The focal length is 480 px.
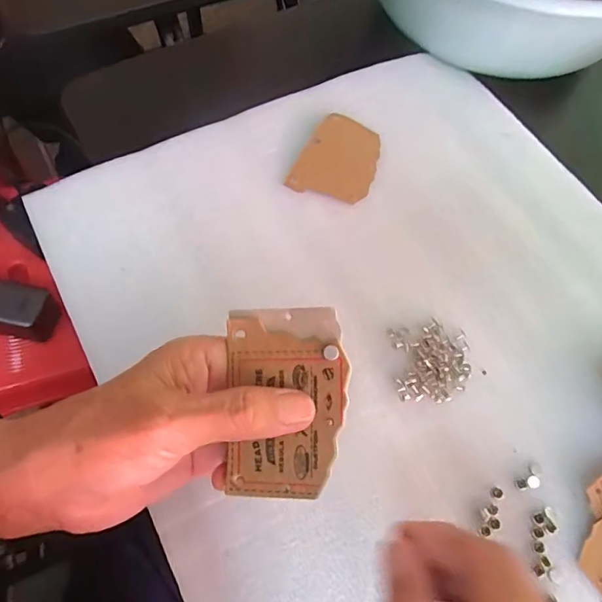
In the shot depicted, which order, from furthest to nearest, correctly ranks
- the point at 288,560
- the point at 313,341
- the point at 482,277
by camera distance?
the point at 482,277
the point at 288,560
the point at 313,341

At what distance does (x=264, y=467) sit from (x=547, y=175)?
12.25 inches

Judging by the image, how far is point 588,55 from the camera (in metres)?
0.404

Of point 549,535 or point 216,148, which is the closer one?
point 549,535

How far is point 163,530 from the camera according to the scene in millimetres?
252

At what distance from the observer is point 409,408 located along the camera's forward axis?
28.3cm

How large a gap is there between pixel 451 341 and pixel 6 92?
0.726 meters

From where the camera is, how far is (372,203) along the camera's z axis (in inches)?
13.76

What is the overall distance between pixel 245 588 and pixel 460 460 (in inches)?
5.29

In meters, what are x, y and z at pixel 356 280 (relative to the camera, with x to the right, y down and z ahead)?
(0.038, -0.014, 0.324)

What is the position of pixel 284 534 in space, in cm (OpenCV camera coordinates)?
(-0.9, 12.2, 25.1)

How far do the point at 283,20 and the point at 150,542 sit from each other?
1.531ft

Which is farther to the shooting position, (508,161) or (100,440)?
(508,161)

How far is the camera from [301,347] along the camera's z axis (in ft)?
0.719

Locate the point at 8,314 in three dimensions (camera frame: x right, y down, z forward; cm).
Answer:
(-34.3, 1.6, 56.1)

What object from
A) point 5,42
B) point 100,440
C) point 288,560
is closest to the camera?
point 100,440

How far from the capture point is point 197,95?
0.452 metres

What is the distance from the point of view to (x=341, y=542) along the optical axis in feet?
0.823

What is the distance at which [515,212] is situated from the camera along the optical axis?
13.78 inches

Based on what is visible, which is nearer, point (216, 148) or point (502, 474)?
point (502, 474)

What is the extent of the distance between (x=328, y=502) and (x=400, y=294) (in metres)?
0.137

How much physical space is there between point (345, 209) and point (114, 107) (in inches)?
9.22

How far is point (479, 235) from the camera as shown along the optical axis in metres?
0.339
